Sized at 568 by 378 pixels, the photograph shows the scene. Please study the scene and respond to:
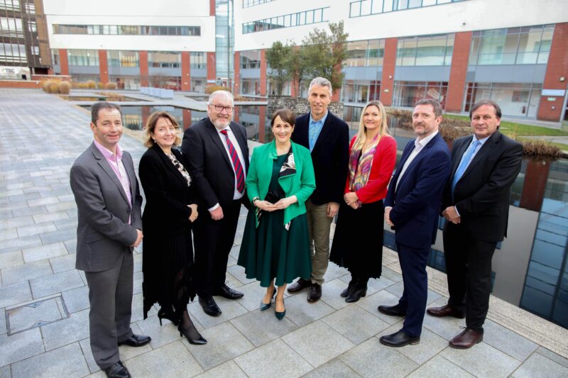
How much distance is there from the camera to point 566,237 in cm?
644

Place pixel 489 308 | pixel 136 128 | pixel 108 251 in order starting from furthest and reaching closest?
pixel 136 128 → pixel 489 308 → pixel 108 251

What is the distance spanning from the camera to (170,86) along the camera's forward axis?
197ft

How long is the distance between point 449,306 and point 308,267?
149cm

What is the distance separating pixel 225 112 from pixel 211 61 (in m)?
61.9

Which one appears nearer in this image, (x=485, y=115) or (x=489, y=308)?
(x=485, y=115)

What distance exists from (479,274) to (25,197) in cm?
770

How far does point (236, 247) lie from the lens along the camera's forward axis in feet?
17.1

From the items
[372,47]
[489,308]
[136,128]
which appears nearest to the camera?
[489,308]

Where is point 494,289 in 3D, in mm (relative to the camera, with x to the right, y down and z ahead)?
(2677, 1282, 4695)

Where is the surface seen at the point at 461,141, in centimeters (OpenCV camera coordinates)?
(171, -46, 355)

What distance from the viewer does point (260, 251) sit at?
11.6 ft

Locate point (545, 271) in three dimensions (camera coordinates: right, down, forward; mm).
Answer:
(3693, 1173, 5211)

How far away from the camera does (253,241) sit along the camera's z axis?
3559mm

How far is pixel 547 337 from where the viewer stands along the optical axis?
3.40 metres

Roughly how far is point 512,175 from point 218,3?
65042mm

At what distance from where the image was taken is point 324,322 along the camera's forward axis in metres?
3.56

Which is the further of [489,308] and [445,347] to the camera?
[489,308]

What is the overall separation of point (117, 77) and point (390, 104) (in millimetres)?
46854

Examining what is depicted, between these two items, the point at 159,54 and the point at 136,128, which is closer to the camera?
the point at 136,128

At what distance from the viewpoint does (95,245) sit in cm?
257

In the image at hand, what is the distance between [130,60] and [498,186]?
2650 inches

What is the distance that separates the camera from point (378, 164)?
369cm
